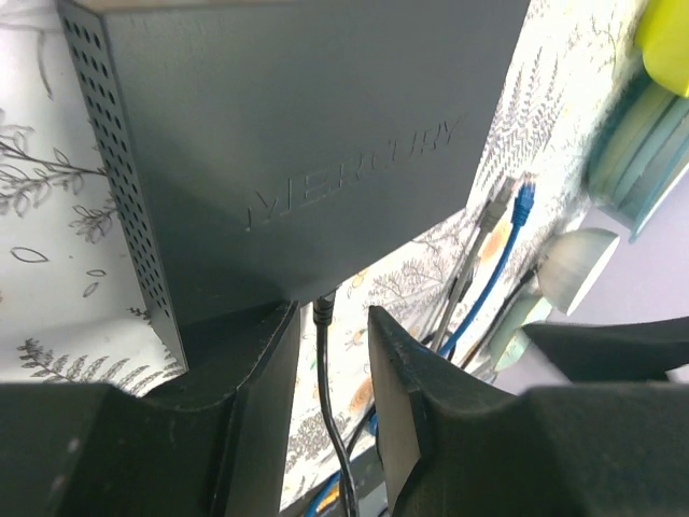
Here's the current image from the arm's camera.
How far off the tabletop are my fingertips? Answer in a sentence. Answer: The fingertips are 3.7 centimeters off the tabletop.
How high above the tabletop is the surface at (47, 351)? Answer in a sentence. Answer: Measured up from the tabletop, the surface at (47, 351) is at 0.0 centimeters.
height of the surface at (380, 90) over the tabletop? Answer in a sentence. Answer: Measured up from the tabletop, the surface at (380, 90) is at 2.4 centimeters.
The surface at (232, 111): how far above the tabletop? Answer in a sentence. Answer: Relative to the tabletop, the height of the surface at (232, 111) is 2.5 centimeters.
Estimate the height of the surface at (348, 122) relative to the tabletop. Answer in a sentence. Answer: Relative to the tabletop, the height of the surface at (348, 122) is 2.5 centimeters.
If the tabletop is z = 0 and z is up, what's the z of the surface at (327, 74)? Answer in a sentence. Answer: Relative to the tabletop, the height of the surface at (327, 74) is 2.4 centimeters.
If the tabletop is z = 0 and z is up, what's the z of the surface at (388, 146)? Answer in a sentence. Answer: Measured up from the tabletop, the surface at (388, 146) is at 2.5 centimeters.
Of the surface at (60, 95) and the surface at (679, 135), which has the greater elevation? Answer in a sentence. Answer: Of the surface at (60, 95) and the surface at (679, 135), the surface at (679, 135) is higher.
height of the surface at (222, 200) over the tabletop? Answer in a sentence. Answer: Relative to the tabletop, the height of the surface at (222, 200) is 2.5 centimeters.
